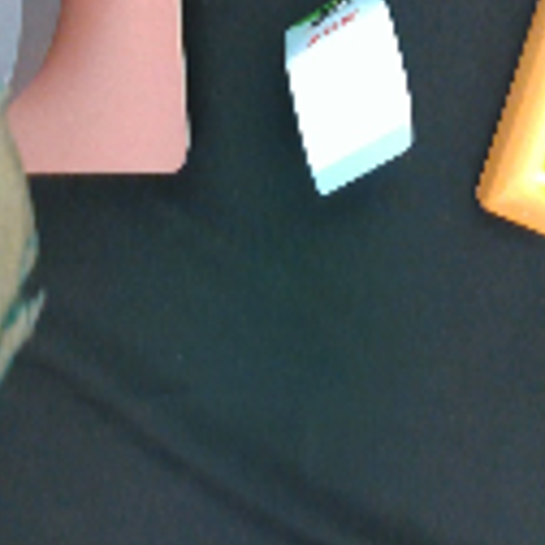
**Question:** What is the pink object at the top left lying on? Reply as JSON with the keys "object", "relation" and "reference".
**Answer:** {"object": "pink object", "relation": "on", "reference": "dark cloth"}

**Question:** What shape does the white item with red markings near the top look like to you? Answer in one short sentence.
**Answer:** It looks roughly like a tilted rectangle.

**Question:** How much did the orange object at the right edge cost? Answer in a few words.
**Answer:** I can't tell its price.

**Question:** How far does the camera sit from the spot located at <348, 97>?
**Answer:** Close to 24.6 cm.

